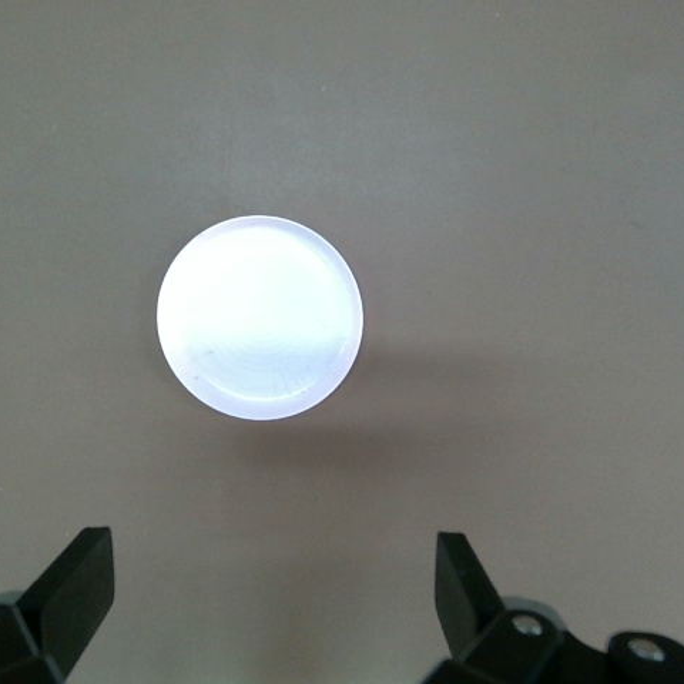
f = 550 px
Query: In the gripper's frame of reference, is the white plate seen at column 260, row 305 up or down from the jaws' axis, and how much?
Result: Up by 5.5 cm
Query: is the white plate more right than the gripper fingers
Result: No
